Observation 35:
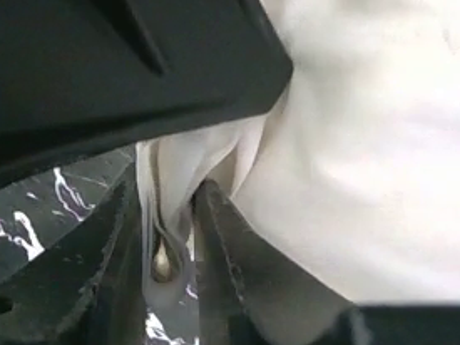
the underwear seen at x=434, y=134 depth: 0.130 metres
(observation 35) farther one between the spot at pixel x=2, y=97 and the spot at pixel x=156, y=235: the spot at pixel x=156, y=235
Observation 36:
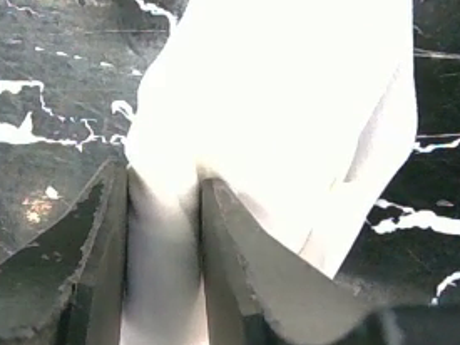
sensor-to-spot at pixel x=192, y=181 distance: 0.142 metres
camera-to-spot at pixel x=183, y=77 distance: 0.140 metres
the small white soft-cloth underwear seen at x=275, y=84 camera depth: 0.138 metres
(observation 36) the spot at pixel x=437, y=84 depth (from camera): 0.148 metres
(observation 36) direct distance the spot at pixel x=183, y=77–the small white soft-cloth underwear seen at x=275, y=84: 0.020 metres
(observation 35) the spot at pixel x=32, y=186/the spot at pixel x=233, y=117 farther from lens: the spot at pixel x=32, y=186
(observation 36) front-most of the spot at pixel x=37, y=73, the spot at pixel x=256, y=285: the spot at pixel x=256, y=285
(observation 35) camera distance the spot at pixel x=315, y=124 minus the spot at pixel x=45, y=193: -0.047 metres
